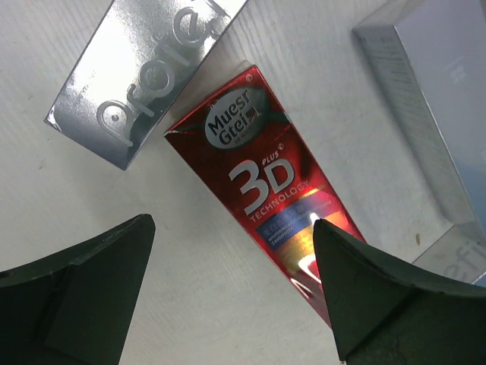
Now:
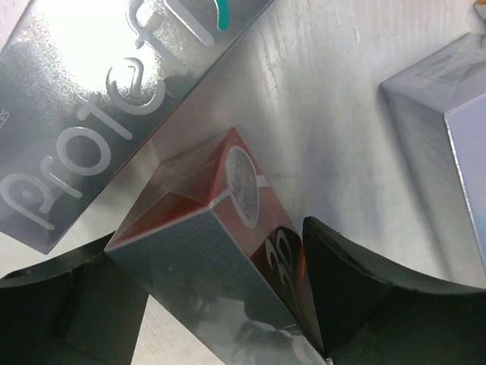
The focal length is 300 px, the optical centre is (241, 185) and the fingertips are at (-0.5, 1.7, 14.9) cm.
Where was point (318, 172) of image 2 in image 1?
[316, 105]
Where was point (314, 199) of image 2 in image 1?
[315, 128]
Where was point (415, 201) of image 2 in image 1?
[394, 123]
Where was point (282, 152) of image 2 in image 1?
[287, 90]
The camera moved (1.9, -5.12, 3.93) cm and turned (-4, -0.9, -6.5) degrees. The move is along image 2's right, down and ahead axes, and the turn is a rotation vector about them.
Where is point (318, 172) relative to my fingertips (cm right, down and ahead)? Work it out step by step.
In image 1: (316, 105)
Lens distortion: small
With the camera's turn undone = (316, 105) rotated by (4, 0.9, 6.5) degrees = (333, 91)
Parallax in y = 91 - 172 = -81 px
Pixels from centre = 91 - 185 = -94 px
Depth = (focal length × move down - pixels from centre × move ahead) / parallax = (300 × (-5.12) - (-94) × 3.93) / (-81) = (-1536 - (-369.42)) / (-81) = -1166.58 / (-81) = 14.4 cm
Right of the camera = (x - centre x) × depth / focal length = (318 - 241) × 14.4 / 300 = 3.7 cm
Down from the camera = (y - centre y) × depth / focal length = (172 - 185) × 14.4 / 300 = -0.6 cm
Offset = (right, down, depth) - fingertips = (3.7, -0.6, 14.4) - (-0.5, 1.7, 14.9) = (4.2, -2.3, -0.5) cm
Between the fingers? no
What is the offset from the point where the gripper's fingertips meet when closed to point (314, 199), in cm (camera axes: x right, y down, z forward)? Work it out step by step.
In image 1: (315, 128)
Lens distortion: small
With the camera's turn undone = (315, 128) rotated by (4, 0.9, 6.5) degrees = (328, 115)
Parallax in y = 115 - 199 = -84 px
Pixels from centre = 115 - 185 = -70 px
Depth = (focal length × move down - pixels from centre × move ahead) / parallax = (300 × (-5.12) - (-70) × 3.93) / (-84) = (-1536 - (-275.1)) / (-84) = -1260.9 / (-84) = 15.0 cm
Right of the camera = (x - centre x) × depth / focal length = (314 - 241) × 15.0 / 300 = 3.6 cm
Down from the camera = (y - centre y) × depth / focal length = (199 - 185) × 15.0 / 300 = 0.7 cm
Offset = (right, down, depth) - fingertips = (3.6, 0.7, 15.0) - (-0.5, 1.7, 14.9) = (4.1, -1.0, 0.1) cm
Between the fingers? maybe
